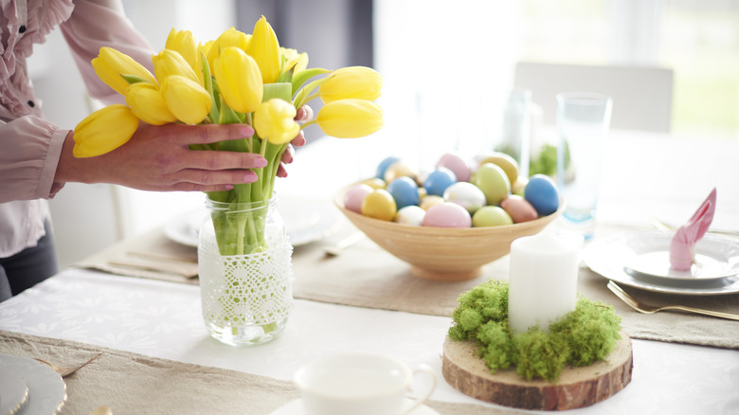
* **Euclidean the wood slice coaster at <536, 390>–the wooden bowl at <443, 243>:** 29.5 centimetres
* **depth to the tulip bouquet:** 106.7 centimetres
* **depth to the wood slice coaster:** 104.3 centimetres
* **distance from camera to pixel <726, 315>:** 121.8 centimetres
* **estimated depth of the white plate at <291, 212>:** 157.8 centimetres
